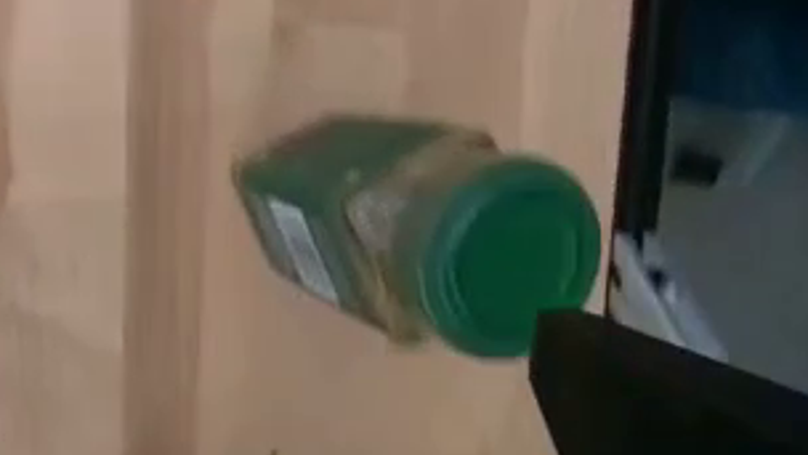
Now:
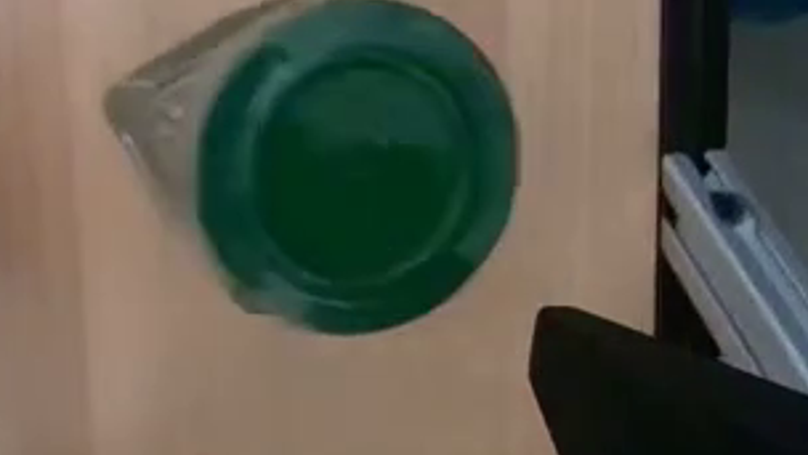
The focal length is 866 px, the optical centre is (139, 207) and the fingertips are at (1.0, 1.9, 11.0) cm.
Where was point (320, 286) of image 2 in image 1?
[477, 336]
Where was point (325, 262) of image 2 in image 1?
[489, 318]
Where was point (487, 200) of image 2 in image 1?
[581, 283]
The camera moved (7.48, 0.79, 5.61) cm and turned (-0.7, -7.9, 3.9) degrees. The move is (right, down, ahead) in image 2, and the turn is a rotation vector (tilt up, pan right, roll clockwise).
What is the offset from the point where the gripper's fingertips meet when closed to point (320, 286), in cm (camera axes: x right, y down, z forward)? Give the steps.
In image 1: (477, 336)
Lens distortion: small
Without the rotation = (477, 336) rotated by (0.7, 7.9, -3.9) degrees = (631, 305)
Disparity in x = 631 - 320 = 311 px
Pixels from centre = 631 - 139 = 492 px
Depth = (focal length * move right - pixels from centre * move ahead) / disparity = (866 * 7.48 - 492 * 5.61) / 311 = (6477.68 - 2760.12) / 311 = 3717.56 / 311 = 12.0 cm
Right of the camera = (x - centre x) * depth / focal length = (320 - 139) * 12.0 / 866 = 2.5 cm
Down from the camera = (y - centre y) * depth / focal length = (286 - 207) * 12.0 / 866 = 1.1 cm
Offset = (right, down, depth) - fingertips = (2.5, 1.1, 12.0) - (1.0, 1.9, 11.0) = (1.5, -0.8, 1.0) cm
Would the fingertips close on that exact spot? maybe
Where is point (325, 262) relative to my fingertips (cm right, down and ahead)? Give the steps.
In image 1: (489, 318)
Lens distortion: small
Without the rotation = (489, 318) rotated by (0.7, 7.9, -3.9) degrees = (643, 285)
Disparity in x = 643 - 325 = 318 px
Pixels from centre = 643 - 139 = 504 px
Depth = (focal length * move right - pixels from centre * move ahead) / disparity = (866 * 7.48 - 504 * 5.61) / 318 = (6477.68 - 2827.44) / 318 = 3650.24 / 318 = 11.5 cm
Right of the camera = (x - centre x) * depth / focal length = (325 - 139) * 11.5 / 866 = 2.5 cm
Down from the camera = (y - centre y) * depth / focal length = (262 - 207) * 11.5 / 866 = 0.7 cm
Offset = (right, down, depth) - fingertips = (2.5, 0.7, 11.5) - (1.0, 1.9, 11.0) = (1.5, -1.2, 0.5) cm
Would the fingertips close on that exact spot? maybe
